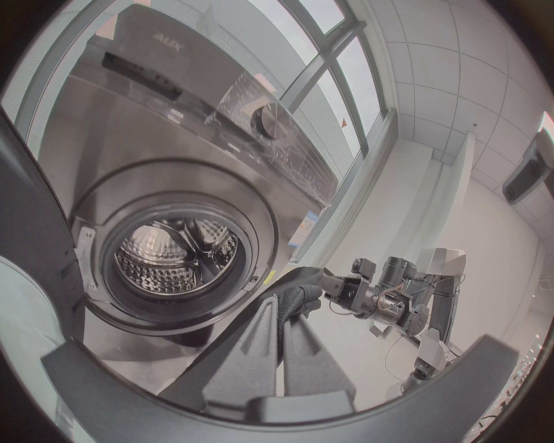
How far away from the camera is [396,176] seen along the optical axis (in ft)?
6.590

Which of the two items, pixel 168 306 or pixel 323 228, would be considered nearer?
pixel 168 306

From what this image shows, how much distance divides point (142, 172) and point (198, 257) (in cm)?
52.3

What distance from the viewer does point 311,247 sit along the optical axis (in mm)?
2020

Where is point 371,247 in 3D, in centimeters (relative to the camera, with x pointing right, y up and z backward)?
(146.7, -40.4, -208.3)

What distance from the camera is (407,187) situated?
6.221 feet

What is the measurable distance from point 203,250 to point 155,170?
1.681 ft

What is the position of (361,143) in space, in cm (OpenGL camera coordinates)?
(118.1, 109.6, -179.7)

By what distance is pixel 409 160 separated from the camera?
1910 millimetres

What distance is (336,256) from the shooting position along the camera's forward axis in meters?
2.354

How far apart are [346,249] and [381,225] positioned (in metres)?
0.677

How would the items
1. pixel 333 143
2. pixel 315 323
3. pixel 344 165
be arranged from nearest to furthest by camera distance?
pixel 315 323 → pixel 333 143 → pixel 344 165

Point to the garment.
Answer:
(299,297)

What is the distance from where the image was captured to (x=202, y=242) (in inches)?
22.78

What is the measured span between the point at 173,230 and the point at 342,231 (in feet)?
6.853

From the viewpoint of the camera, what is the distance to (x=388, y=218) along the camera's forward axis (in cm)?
200.5

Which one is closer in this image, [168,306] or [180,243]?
[168,306]

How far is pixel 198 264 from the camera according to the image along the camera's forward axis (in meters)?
0.589
